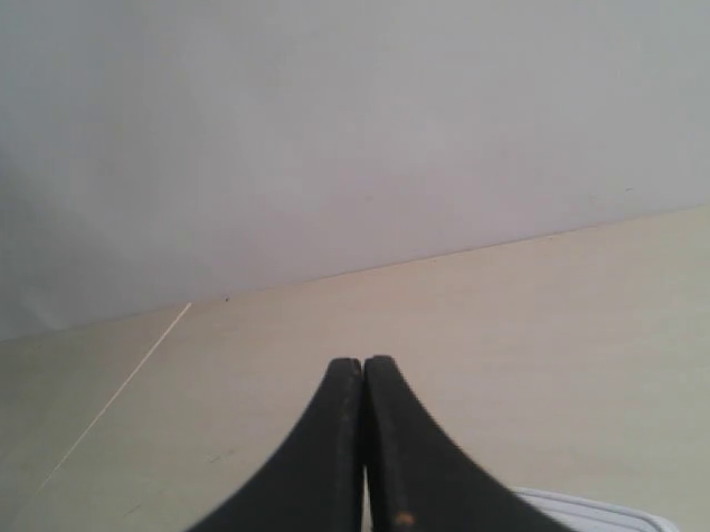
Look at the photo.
[INFO] distant one of the wall near 332,120, the white container near 602,514: wall
[INFO] pixel 254,311 camera depth (inches): 37.5
[INFO] pixel 60,358 distance from the white container near 602,514 (inches): 44.8
[INFO] the wall near 332,120 distance from the table near 533,332 (inches): 14.1
[INFO] camera range to the table near 533,332 (inches): 24.2
